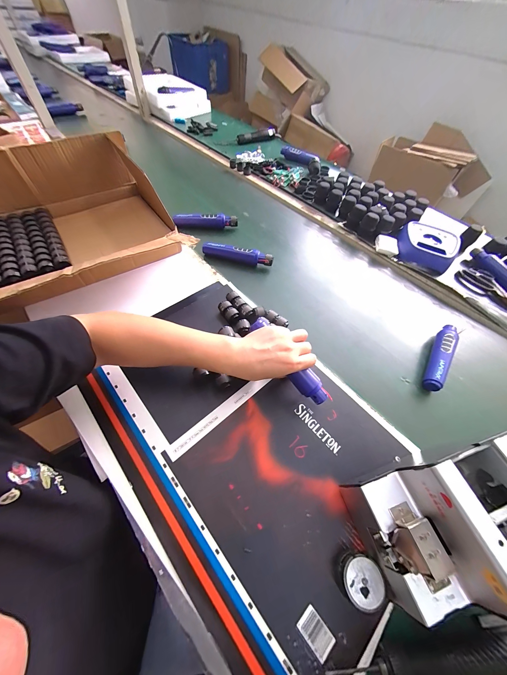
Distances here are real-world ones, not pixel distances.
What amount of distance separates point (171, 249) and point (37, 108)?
1.57 metres

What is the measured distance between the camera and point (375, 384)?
46.1 centimetres

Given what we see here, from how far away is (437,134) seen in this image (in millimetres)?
1476

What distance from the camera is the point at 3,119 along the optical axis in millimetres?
1002

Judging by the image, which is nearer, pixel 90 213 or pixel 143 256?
pixel 143 256

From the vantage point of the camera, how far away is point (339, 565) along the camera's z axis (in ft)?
0.98

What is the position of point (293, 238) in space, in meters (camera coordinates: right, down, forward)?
(0.124, -0.307, 0.723)

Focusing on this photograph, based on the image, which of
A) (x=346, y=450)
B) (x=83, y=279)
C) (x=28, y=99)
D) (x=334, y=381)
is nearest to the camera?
(x=346, y=450)

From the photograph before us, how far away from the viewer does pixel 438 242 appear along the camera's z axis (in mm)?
654

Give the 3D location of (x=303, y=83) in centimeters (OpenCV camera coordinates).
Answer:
(37.5, -190.0, 173.7)

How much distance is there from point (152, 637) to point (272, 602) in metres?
0.24

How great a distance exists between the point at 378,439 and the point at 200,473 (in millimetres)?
297

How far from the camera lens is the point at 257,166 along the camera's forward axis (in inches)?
36.21

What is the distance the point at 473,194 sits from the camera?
1488 millimetres

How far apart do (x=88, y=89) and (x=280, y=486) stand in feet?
8.39

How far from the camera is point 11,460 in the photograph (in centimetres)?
23.5

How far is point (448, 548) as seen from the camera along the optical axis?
252 mm

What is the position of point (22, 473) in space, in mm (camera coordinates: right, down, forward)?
(-240, 141, 241)

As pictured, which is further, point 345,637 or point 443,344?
point 443,344

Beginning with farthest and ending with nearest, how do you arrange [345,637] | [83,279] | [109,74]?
1. [109,74]
2. [83,279]
3. [345,637]

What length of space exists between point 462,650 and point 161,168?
151.5 centimetres

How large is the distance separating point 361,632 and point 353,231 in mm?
825

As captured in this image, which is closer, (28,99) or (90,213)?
(90,213)
